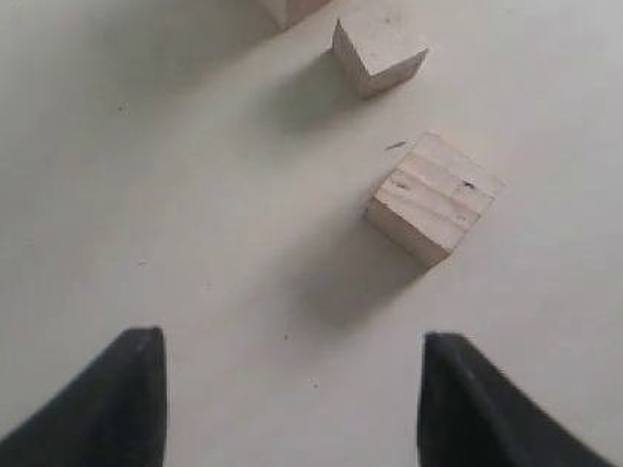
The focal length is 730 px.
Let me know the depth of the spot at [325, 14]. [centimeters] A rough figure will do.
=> 45
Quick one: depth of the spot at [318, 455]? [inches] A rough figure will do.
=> 16
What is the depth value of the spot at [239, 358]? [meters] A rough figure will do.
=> 0.41
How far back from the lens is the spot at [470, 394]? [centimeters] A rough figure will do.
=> 10
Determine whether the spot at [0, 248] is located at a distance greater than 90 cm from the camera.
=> No.
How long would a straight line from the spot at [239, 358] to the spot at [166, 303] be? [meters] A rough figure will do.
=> 0.05
